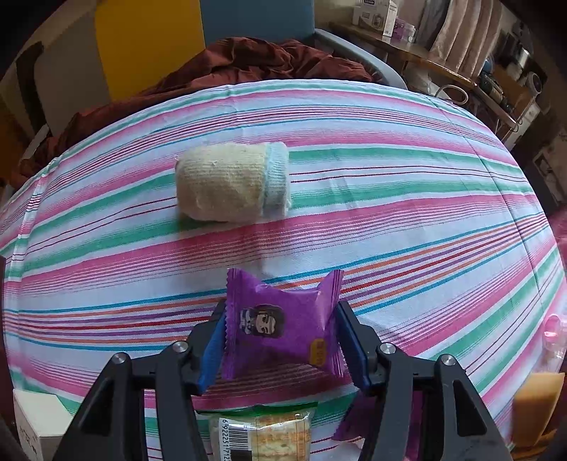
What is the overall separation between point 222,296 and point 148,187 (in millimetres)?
114

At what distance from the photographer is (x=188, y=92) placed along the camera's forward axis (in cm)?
22.7

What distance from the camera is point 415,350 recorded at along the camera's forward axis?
0.353 feet

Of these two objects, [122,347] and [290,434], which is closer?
[290,434]

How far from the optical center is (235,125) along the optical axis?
18.3cm

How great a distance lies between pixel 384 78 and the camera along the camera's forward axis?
31.5 centimetres

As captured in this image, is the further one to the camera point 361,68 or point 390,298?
point 361,68

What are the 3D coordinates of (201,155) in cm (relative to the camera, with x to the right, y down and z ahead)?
(-4.6, -5.3, 11.1)

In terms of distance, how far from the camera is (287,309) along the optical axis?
0.300ft

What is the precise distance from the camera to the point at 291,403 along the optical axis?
0.319ft

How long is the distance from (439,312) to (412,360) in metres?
0.076

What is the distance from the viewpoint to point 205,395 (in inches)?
3.78

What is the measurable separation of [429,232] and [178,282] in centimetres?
18.4

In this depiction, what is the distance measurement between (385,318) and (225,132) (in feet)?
0.657

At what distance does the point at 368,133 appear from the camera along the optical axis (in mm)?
185

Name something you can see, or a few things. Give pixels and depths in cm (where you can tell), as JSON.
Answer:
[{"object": "yellow block", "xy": [537, 404]}, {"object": "striped cloth", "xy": [408, 220], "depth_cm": 14.5}, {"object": "rolled sock", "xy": [232, 183], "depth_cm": 10.8}, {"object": "cracker pack", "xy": [260, 434], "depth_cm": 7.2}]

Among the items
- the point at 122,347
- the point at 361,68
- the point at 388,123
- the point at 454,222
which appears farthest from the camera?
the point at 361,68

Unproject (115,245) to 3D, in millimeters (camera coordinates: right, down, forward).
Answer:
(-127, -2, 130)
